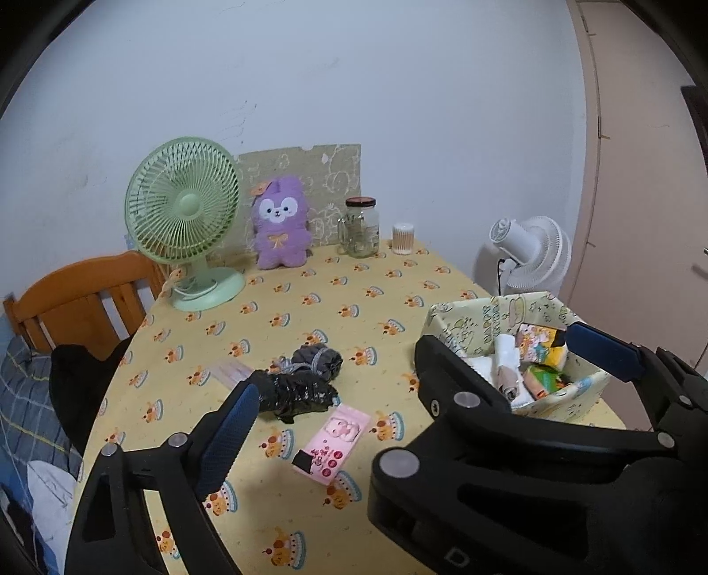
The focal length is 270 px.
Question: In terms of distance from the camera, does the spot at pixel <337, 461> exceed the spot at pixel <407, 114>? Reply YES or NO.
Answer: NO

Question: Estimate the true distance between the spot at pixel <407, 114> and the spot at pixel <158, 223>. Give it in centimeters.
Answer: Close to 65.6 centimeters.

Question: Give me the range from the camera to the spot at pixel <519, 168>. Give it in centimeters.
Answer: Around 75.9 centimeters.

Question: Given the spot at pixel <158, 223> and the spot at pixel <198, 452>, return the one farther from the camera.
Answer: Probably the spot at pixel <158, 223>.

